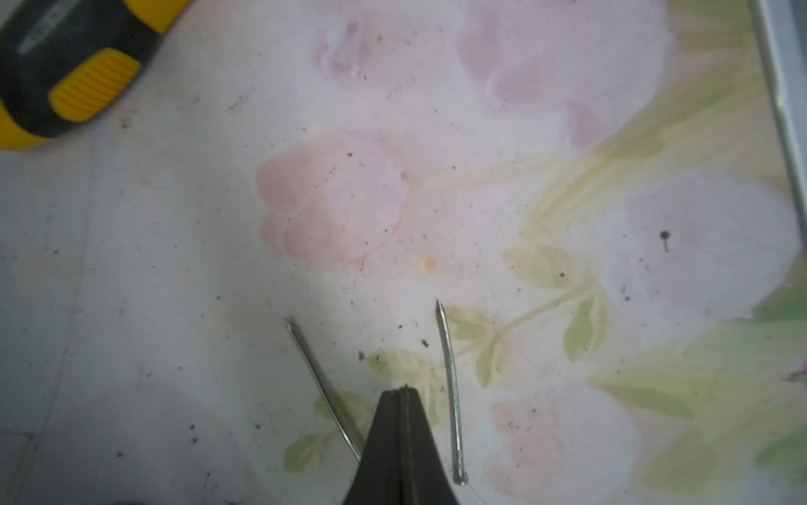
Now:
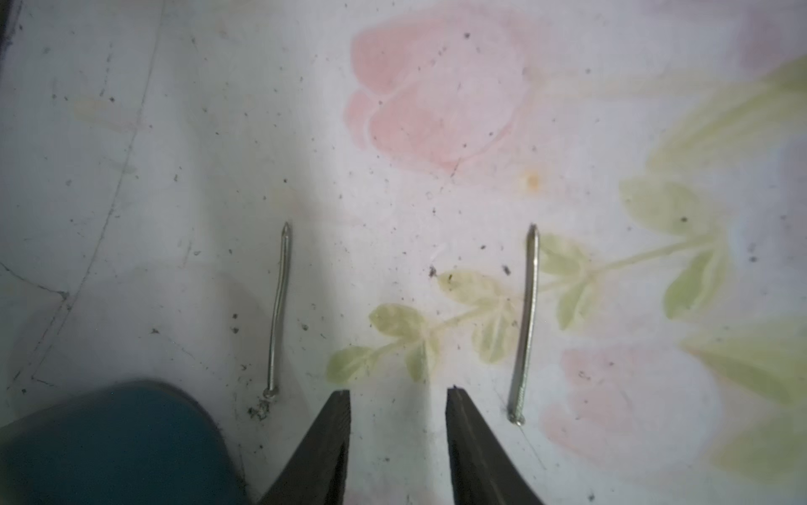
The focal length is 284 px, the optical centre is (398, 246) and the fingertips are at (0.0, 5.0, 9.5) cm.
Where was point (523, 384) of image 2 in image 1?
[459, 443]
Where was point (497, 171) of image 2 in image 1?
[398, 260]
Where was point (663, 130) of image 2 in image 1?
[526, 204]
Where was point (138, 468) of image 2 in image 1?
out of view
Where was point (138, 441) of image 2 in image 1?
out of view
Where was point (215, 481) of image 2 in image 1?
out of view
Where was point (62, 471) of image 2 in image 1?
out of view
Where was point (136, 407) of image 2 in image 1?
out of view
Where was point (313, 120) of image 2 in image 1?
[234, 243]
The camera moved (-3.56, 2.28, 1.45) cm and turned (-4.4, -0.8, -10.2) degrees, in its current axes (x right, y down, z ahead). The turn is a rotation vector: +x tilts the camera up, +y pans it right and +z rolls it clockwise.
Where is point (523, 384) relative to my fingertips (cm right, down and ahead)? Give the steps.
Same point in image 1: (459, 443)
Lens distortion: small
Corrected for the turn = (459, 443) rotated by (4.4, 0.8, 10.2) degrees = (428, 420)
Parallax in x = 428 - 523 = -95 px
Pixels from centre = 428 - 398 = 30 px
Depth = (focal length · move right - pixels from centre · move ahead) / parallax = (284 · (-3.56) - 30 · 1.45) / (-95) = (-1011.04 - 43.5) / (-95) = -1054.54 / (-95) = 11.1 cm
Right of the camera ≈ 4.9 cm
Down from the camera ≈ 5.1 cm
Offset = (right, down, depth) - fingertips = (4.9, 5.1, 11.1) - (0.0, 5.0, 9.5) = (4.9, 0.1, 1.6) cm
Between the fingers? maybe
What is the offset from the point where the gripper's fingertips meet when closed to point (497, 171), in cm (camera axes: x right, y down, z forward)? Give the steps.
Same point in image 1: (398, 260)
Lens distortion: small
Corrected for the turn = (398, 260) rotated by (4.4, 0.8, 10.2) degrees = (401, 238)
Parallax in x = 401 - 497 = -96 px
Pixels from centre = 401 - 398 = 3 px
Depth = (focal length · move right - pixels from centre · move ahead) / parallax = (284 · (-3.56) - 3 · 1.45) / (-96) = (-1011.04 - 4.35) / (-96) = -1015.39 / (-96) = 10.6 cm
Right of the camera ≈ 3.7 cm
Down from the camera ≈ -2.6 cm
Offset = (right, down, depth) - fingertips = (3.7, -2.6, 10.6) - (0.0, 5.0, 9.5) = (3.7, -7.6, 1.1) cm
Between the fingers? no
